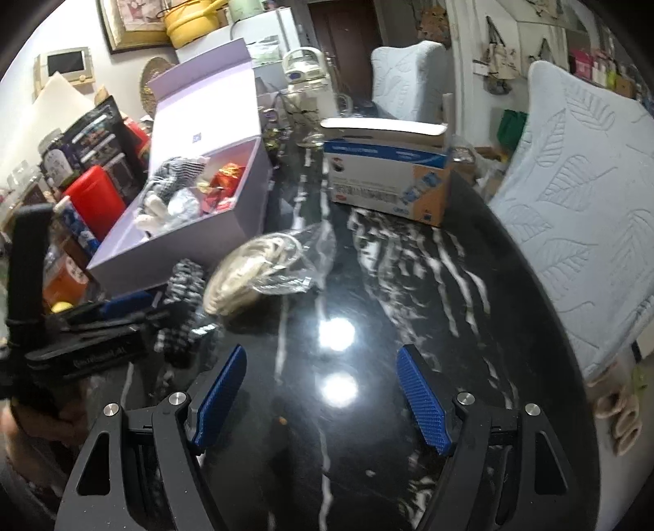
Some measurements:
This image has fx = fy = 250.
Give the depth of the spot at (487, 139) relative to the camera.
(A) 0.674 m (B) 0.454 m (C) 1.489 m (D) 1.002 m
Answer: (C) 1.489 m
Need the farther of the spot at (375, 160) and the spot at (494, 170) from the camera.
(A) the spot at (375, 160) (B) the spot at (494, 170)
Answer: (B) the spot at (494, 170)
Depth of the spot at (442, 334) from the viewer?
(A) 0.147 m (B) 0.079 m
Answer: (A) 0.147 m
